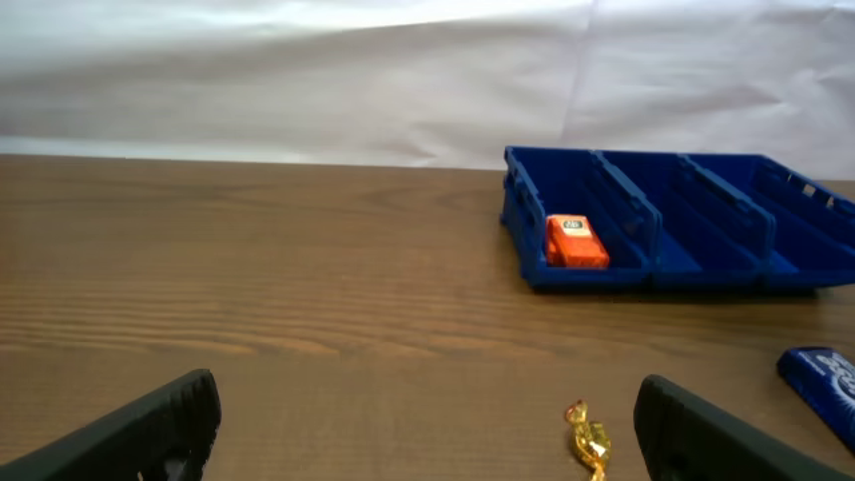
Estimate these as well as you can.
Input: lateral offset of the blue pack at pixel (818, 378) from the gripper fingers, in m?
Output: Roughly 0.259 m to the right.
Input: Where does the gold candy at pixel (587, 438) sit relative to the end effector, in its frame, along all three axes, in m?
Output: Looks like 0.093 m to the right, 0.145 m down and 0.112 m forward.
Input: left/right distance from the fingertips to the tray at pixel (695, 273)
In m, please.
Output: About 0.222 m to the right.
Input: Robot, how far forward along the approach axis is the tray at pixel (695, 273) from your fingertips, in m?
Output: That'd be 0.263 m.
Input: Could you estimate how far the blue pack at pixel (818, 378) is from the camera, in m?
Output: Roughly 0.289 m.
